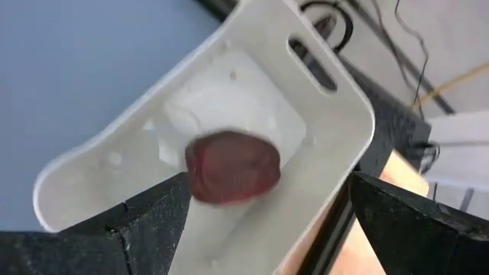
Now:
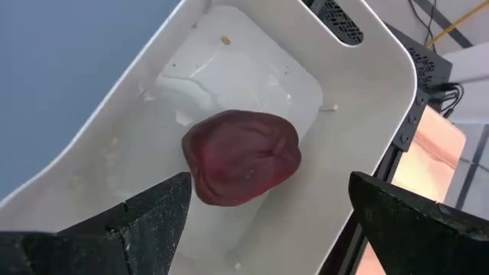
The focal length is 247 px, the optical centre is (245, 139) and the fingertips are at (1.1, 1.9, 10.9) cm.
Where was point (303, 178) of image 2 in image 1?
[282, 194]
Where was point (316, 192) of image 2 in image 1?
[291, 205]
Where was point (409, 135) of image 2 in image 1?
[375, 172]
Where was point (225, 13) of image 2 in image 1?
[236, 56]
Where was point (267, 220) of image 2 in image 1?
[248, 226]
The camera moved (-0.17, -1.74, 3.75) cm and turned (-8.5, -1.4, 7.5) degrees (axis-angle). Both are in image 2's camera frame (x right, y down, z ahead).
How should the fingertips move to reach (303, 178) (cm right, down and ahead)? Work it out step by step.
Match in image 1: (282, 194)
Lens distortion: small
Corrected for the turn = (282, 194) rotated by (8.5, 1.4, -7.5) degrees = (292, 151)
Shift in y = 151 − 178 = -27 px
Pixels from centre = 151 − 139 = 12 px
Depth = (focal length × move down − pixels from centre × move ahead) ÷ shift = (247 × (-1.74) − 12 × 3.75) ÷ (-27) = (-429.78 − 45) ÷ (-27) = -474.78 ÷ (-27) = 17.6 cm
Right of the camera = (x − centre x) × depth ÷ focal length = (303 − 245) × 17.6 ÷ 247 = 4.1 cm
Down from the camera = (y − centre y) × depth ÷ focal length = (178 − 139) × 17.6 ÷ 247 = 2.8 cm
Offset = (right, down, depth) − fingertips = (4.1, 2.8, 17.6) − (1.1, 1.9, 10.9) = (3.0, 0.9, 6.7) cm
Would closing now pinch that exact spot? no
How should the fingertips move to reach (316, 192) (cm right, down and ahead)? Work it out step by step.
Match in image 1: (291, 205)
Lens distortion: small
Corrected for the turn = (291, 205) rotated by (8.5, 1.4, -7.5) degrees = (302, 161)
Shift in y = 161 − 192 = -31 px
Pixels from centre = 161 − 139 = 22 px
Depth = (focal length × move down − pixels from centre × move ahead) ÷ shift = (247 × (-1.74) − 22 × 3.75) ÷ (-31) = (-429.78 − 82.5) ÷ (-31) = -512.28 ÷ (-31) = 16.5 cm
Right of the camera = (x − centre x) × depth ÷ focal length = (316 − 245) × 16.5 ÷ 247 = 4.7 cm
Down from the camera = (y − centre y) × depth ÷ focal length = (192 − 139) × 16.5 ÷ 247 = 3.5 cm
Offset = (right, down, depth) − fingertips = (4.7, 3.5, 16.5) − (1.1, 1.9, 10.9) = (3.6, 1.6, 5.6) cm
Would closing now pinch that exact spot? no
